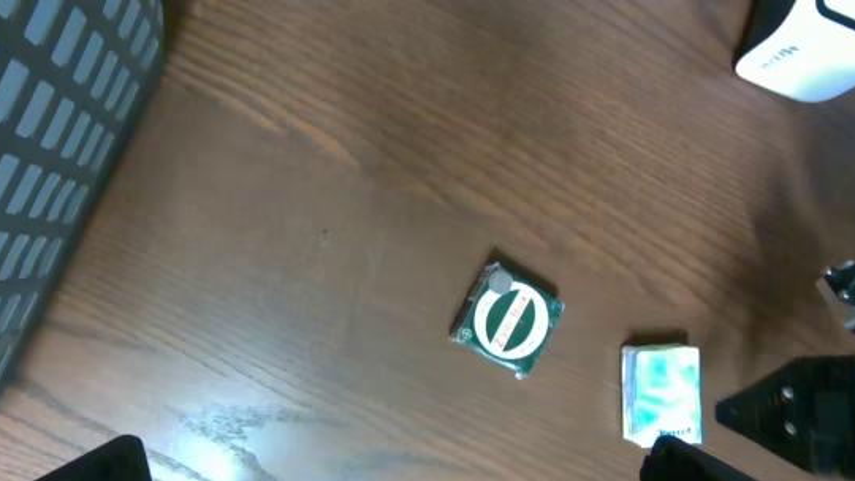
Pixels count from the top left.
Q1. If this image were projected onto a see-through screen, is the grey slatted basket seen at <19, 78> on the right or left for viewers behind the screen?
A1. Right

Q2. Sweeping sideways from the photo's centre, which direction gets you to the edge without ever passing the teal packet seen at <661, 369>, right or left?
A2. Left

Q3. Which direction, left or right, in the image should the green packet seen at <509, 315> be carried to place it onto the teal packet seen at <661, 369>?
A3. Right

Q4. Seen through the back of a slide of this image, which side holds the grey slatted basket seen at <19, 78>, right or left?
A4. Right

